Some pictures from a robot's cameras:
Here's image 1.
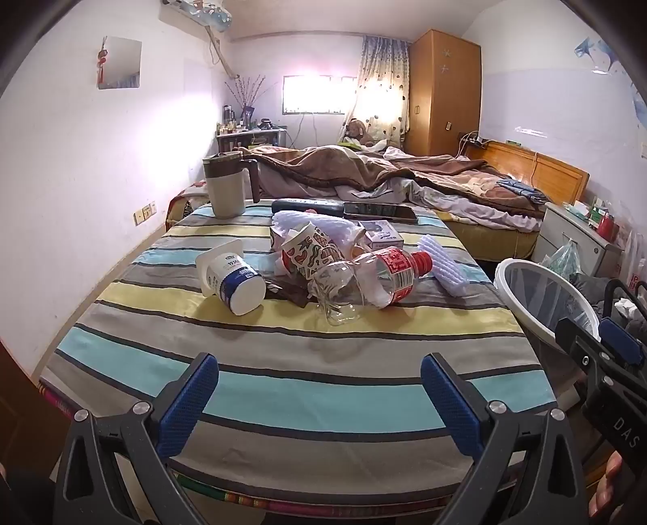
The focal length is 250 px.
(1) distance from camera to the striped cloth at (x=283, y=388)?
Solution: 7.3in
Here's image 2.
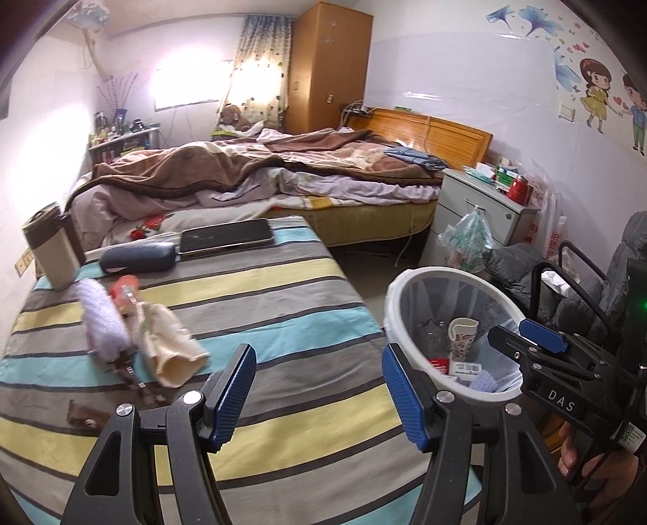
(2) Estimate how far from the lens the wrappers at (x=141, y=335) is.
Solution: 6.9in
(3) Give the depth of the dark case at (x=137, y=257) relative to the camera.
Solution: 11.7in
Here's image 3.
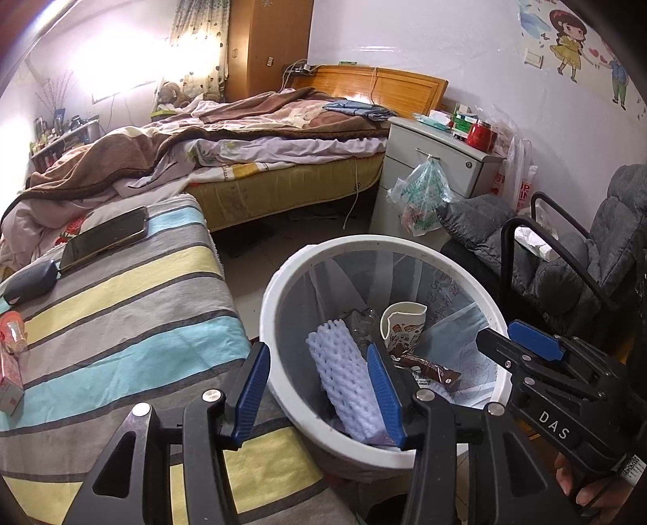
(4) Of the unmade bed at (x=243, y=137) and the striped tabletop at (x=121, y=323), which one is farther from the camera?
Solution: The unmade bed
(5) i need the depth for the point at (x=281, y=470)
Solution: 4.6in
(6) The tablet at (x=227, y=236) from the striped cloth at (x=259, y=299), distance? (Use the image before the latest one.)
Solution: 6.0in
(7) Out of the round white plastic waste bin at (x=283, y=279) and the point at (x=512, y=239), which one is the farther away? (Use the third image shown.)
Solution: The point at (x=512, y=239)
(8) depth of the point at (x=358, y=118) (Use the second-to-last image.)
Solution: 74.6in
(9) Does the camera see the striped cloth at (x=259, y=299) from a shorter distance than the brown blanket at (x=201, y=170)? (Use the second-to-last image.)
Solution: Yes
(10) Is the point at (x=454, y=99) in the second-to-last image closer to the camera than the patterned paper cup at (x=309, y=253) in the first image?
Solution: No
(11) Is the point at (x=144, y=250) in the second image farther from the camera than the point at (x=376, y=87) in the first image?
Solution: No
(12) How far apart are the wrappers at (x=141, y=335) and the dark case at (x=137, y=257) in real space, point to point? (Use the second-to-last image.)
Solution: 7.4in
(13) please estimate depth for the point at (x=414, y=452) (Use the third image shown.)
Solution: 4.9in
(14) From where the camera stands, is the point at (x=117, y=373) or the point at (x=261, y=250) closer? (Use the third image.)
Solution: The point at (x=117, y=373)
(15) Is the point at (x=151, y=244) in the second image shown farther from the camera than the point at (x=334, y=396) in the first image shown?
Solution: Yes
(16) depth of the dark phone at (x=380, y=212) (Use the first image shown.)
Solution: 19.8in
